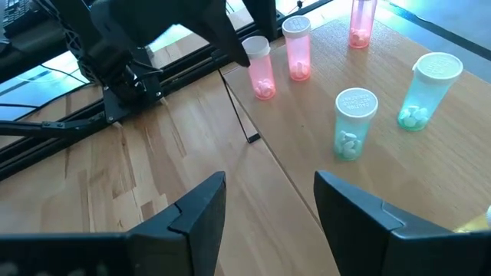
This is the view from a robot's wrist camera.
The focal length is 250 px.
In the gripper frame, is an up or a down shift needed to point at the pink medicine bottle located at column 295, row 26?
Up.
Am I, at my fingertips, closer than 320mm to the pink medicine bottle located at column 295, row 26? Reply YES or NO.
YES.
